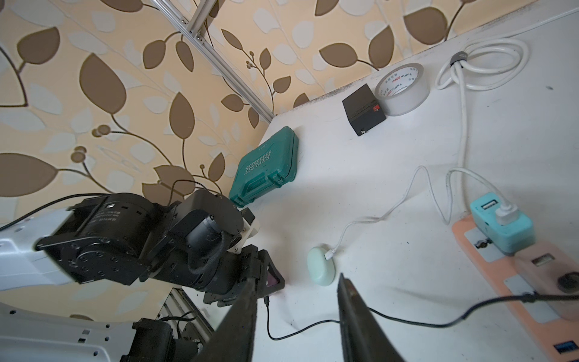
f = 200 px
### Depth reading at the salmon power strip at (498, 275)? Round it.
around 20cm

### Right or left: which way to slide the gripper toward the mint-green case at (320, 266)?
right

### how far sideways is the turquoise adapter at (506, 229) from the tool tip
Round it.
19cm to the right

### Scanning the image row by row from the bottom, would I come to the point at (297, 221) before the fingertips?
no

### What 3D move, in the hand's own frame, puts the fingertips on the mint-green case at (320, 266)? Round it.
4cm to the right, 18cm down, 18cm forward

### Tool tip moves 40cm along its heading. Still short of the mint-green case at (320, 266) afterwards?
no

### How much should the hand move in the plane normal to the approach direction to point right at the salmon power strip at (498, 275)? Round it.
20cm to the right, 8cm down

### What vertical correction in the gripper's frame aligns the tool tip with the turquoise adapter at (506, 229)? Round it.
3cm down

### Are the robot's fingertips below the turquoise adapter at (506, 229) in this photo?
yes

